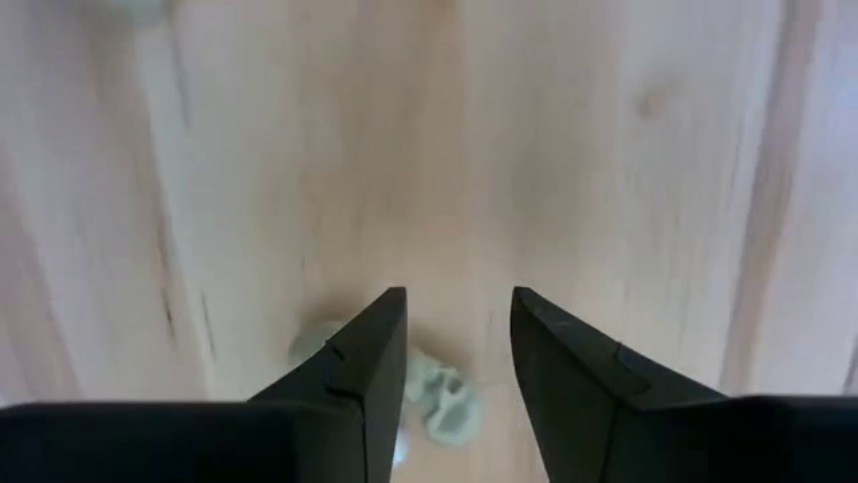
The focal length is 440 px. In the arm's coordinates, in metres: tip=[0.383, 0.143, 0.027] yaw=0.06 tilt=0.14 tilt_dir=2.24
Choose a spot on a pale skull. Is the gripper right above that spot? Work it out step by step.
Pale skull: pixel (443, 396)
Spot straight below the gripper: (466, 274)
Gap right in the picture ~ -0.008 m
Gap up in the picture ~ -0.045 m
Picture right, in the arm's axes = (cos(yaw), sin(yaw)) = (cos(0.06), sin(0.06)) = (0.998, 0.060)
Picture up, in the arm's axes = (-sin(yaw), cos(yaw)) = (-0.060, 0.998)
Move = gap right * picture right + gap up * picture up = -0.008 * (0.998, 0.060) + (-0.045) * (-0.060, 0.998) = (-0.005, -0.045) m
Target = tip + move = (0.383, 0.143) + (-0.005, -0.045) = (0.378, 0.098) m
Distance to move = sqrt((-0.005)**2 + (-0.045)**2) = 0.045 m
Lined up (within 0.02 m)? 0.045 >= 0.02, so no
